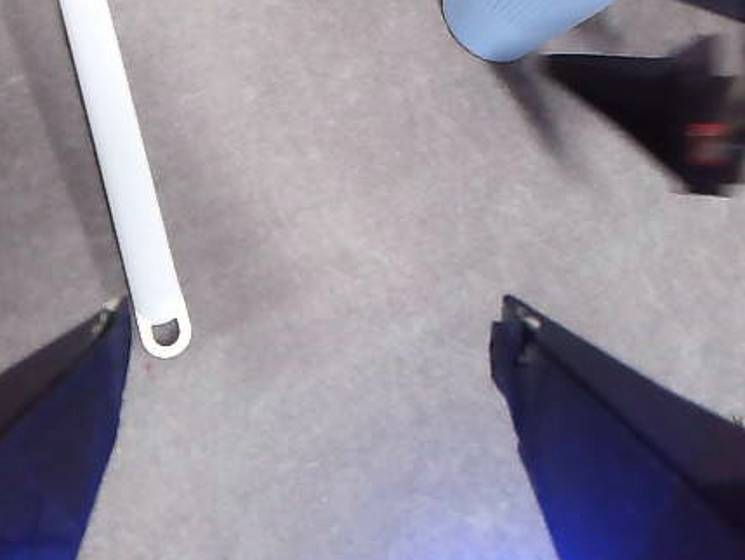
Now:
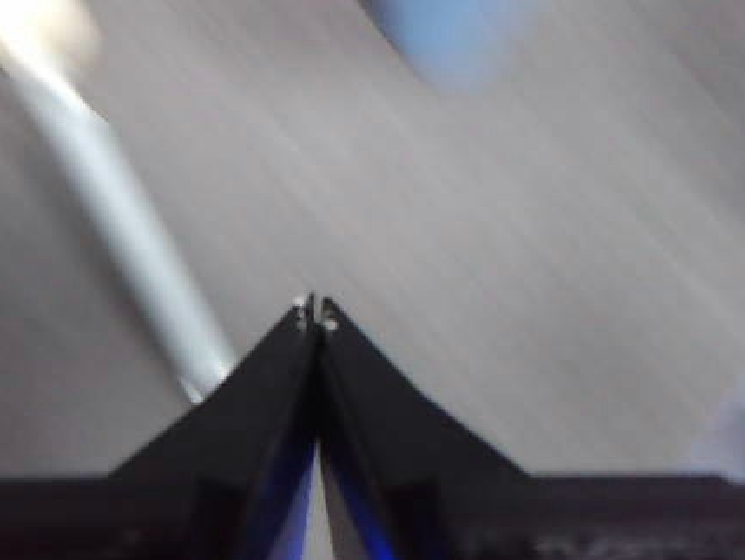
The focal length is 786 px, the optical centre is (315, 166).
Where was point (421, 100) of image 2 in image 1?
[454, 67]
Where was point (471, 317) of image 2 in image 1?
[449, 310]
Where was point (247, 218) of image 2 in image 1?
[243, 145]
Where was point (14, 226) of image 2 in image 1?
out of view
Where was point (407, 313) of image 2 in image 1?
[385, 290]
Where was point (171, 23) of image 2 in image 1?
out of view
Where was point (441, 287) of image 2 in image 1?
[427, 271]
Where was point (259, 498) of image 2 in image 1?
on the gripper
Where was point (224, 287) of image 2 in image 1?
[202, 214]
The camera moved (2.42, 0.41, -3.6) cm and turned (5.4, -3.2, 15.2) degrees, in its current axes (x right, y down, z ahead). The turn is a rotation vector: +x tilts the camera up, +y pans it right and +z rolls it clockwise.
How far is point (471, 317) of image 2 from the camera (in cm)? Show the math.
In image 1: (449, 310)
Lens distortion: small
Corrected for the turn = (449, 310) rotated by (-5.4, 3.2, -15.2) degrees = (542, 342)
Parallax in x = 542 - 471 = 71 px
Pixels from centre = 542 - 315 = 227 px
Depth = (focal length × move right - pixels from centre × move ahead) / parallax = (786 × 2.42 - 227 × (-3.6)) / 71 = (1902.12 - (-817.2)) / 71 = 2719.32 / 71 = 38.3 cm
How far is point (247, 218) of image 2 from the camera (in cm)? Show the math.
In image 1: (243, 145)
Lens distortion: small
Corrected for the turn = (243, 145) rotated by (-5.4, 3.2, -15.2) degrees = (293, 232)
Parallax in x = 293 - 247 = 46 px
Pixels from centre = 293 - 315 = -22 px
Depth = (focal length × move right - pixels from centre × move ahead) / parallax = (786 × 2.42 - (-22) × (-3.6)) / 46 = (1902.12 - 79.2) / 46 = 1822.92 / 46 = 39.6 cm
